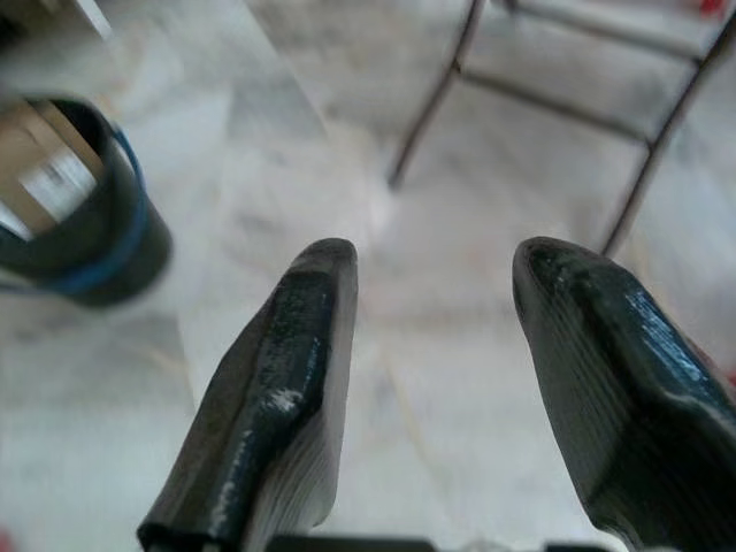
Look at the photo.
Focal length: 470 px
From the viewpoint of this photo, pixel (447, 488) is twenty-six inches away.
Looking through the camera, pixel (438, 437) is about twenty-seven inches away.
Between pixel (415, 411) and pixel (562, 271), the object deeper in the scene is pixel (415, 411).
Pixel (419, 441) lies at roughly twenty-seven inches from the camera.
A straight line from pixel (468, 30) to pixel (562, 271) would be thirty-two inches long.
